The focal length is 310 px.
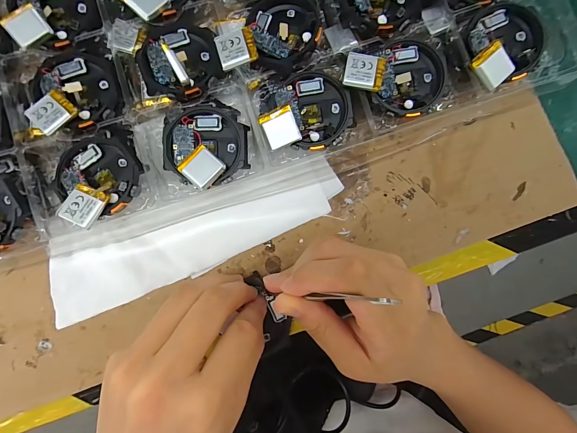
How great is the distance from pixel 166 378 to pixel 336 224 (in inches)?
5.52

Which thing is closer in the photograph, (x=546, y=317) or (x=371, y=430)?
(x=371, y=430)

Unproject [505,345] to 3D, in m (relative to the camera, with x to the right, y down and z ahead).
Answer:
(0.697, 0.413, 1.022)

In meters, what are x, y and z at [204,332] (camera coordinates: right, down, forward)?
(-0.041, 0.056, 0.154)

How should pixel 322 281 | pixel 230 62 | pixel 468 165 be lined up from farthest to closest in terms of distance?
pixel 468 165
pixel 230 62
pixel 322 281

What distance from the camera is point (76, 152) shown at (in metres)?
0.194

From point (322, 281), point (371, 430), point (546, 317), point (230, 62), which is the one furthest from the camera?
point (546, 317)

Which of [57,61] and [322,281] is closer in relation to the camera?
[322,281]

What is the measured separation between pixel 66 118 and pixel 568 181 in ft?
1.128

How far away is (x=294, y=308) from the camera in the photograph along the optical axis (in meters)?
0.159

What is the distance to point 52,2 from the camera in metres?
0.200

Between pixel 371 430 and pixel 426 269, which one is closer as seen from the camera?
pixel 426 269

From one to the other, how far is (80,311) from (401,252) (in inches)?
8.99

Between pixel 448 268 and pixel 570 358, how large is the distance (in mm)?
1167

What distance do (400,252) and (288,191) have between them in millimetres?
91

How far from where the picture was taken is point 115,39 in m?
0.204

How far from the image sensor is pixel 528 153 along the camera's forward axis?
23.1cm

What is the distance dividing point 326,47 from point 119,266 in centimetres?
20.7

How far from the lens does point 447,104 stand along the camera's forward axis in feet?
0.667

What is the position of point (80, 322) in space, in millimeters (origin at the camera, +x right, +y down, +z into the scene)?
(-144, 73, 218)

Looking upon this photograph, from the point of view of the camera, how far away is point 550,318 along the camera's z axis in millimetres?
1008

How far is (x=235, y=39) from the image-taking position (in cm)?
18.3

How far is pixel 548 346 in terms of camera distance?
1.023 metres
